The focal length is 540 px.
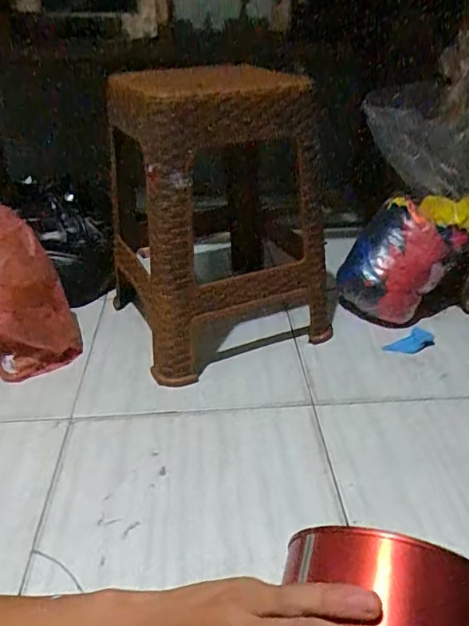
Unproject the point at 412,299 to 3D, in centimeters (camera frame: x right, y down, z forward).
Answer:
(36.1, -2.7, 108.5)

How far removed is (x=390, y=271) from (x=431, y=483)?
0.437m

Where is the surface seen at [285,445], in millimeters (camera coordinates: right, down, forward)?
(78, 203, 823)

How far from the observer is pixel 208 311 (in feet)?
3.137

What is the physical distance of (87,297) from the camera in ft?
4.265

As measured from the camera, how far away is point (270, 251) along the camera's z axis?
3.112 feet

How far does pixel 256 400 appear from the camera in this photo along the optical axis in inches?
36.30

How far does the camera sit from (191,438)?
0.832 meters

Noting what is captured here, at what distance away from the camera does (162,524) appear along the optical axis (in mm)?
699

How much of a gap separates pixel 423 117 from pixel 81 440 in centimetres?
86.7

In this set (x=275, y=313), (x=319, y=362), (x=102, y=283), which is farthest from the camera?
(x=102, y=283)

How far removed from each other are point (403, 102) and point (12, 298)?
81.2 centimetres

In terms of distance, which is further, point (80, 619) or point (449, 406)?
point (449, 406)

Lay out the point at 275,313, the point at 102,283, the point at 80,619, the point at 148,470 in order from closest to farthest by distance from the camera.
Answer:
the point at 80,619 → the point at 148,470 → the point at 275,313 → the point at 102,283

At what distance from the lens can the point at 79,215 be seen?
3.681 ft

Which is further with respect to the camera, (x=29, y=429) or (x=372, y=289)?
(x=372, y=289)

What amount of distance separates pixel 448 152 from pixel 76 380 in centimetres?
82.7

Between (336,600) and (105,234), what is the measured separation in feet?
3.284

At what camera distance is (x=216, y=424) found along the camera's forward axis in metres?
0.866

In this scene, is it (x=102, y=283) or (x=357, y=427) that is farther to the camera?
(x=102, y=283)

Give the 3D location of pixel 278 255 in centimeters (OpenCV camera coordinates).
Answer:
(7.9, -10.2, 95.9)

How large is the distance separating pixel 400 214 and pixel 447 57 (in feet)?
0.968

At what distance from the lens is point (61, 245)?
1.207m
